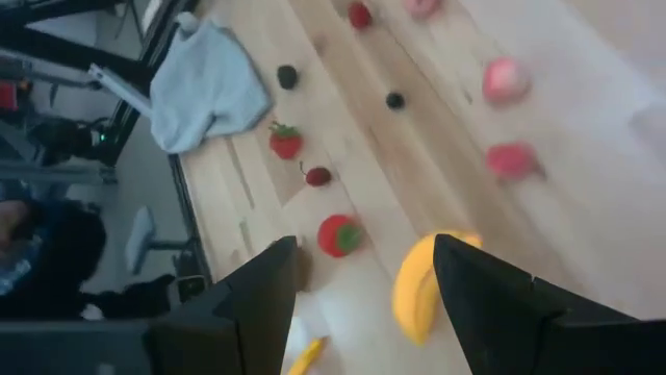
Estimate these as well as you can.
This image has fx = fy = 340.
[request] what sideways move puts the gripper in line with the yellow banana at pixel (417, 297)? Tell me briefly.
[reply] Close to 2.0 inches right.
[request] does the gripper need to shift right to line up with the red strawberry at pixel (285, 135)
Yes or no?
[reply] no
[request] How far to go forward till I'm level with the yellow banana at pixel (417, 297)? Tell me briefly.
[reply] Something like 4.2 inches.
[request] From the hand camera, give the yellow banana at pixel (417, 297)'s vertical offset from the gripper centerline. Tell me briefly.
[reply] Estimate: 4.1 inches down.
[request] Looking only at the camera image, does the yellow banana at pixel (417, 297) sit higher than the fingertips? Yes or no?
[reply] No.
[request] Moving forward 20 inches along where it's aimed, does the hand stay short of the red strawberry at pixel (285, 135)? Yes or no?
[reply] no
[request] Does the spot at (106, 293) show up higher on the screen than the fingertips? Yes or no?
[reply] No.
